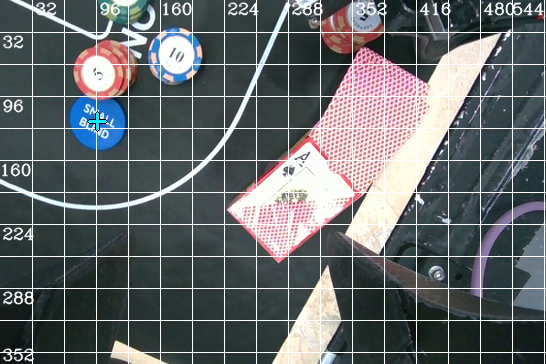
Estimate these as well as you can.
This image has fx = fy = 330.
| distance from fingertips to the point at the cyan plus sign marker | 19.2cm |
